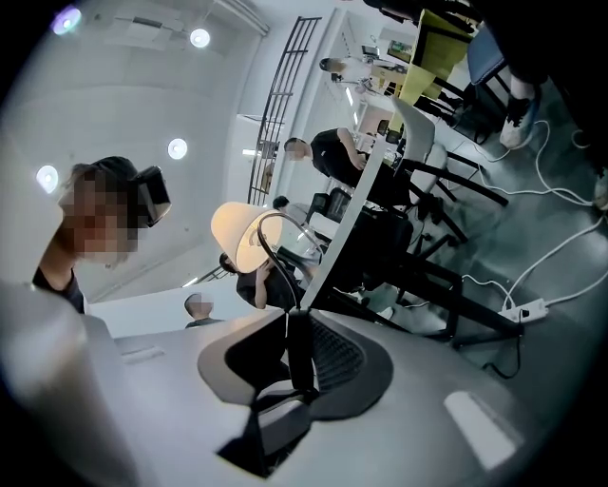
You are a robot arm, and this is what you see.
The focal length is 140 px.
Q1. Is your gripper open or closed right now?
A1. It looks open.

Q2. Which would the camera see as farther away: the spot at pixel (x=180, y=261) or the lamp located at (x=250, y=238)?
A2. The spot at pixel (x=180, y=261) lies farther out.

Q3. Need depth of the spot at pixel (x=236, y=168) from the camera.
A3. About 16.0 feet from the camera.

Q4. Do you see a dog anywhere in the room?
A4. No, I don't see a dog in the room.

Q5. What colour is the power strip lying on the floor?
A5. The power strip on the floor is white.

